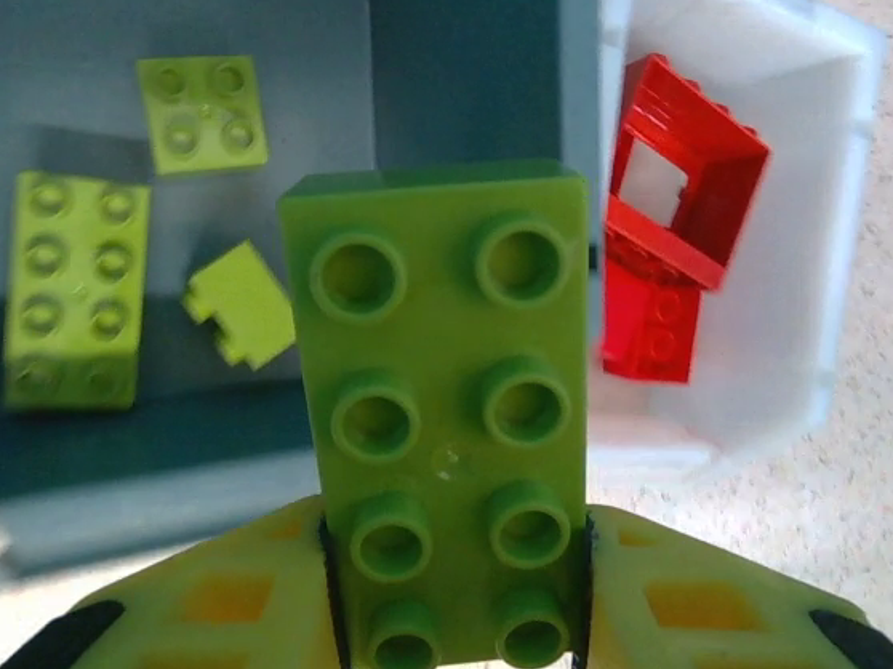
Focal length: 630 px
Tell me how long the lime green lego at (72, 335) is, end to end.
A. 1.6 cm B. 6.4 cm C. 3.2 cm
B
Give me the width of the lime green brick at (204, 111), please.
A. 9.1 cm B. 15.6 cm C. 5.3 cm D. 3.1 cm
D
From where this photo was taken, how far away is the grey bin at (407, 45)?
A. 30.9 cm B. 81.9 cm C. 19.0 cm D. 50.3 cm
C
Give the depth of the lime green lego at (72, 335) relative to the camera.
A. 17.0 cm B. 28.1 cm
A
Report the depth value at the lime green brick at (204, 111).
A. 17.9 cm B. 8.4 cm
A
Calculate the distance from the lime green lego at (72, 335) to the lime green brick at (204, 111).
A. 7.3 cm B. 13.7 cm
A
